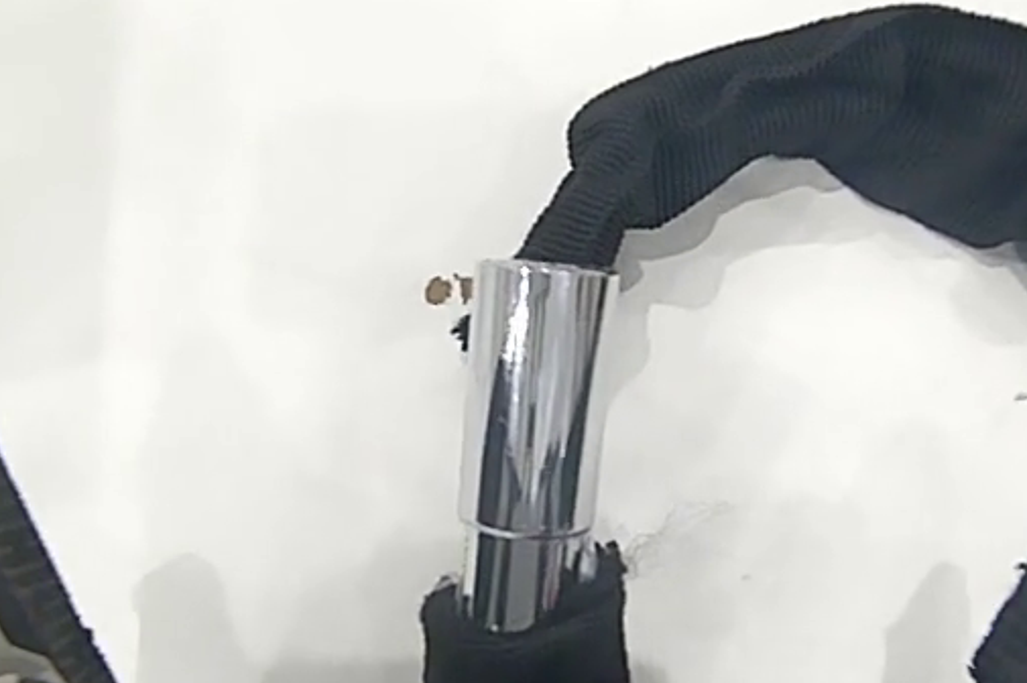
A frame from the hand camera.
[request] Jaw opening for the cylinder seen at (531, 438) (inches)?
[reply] 0.7 in
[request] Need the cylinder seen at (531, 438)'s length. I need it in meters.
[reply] 0.047 m
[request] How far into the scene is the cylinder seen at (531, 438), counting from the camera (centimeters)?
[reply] 12.1 cm
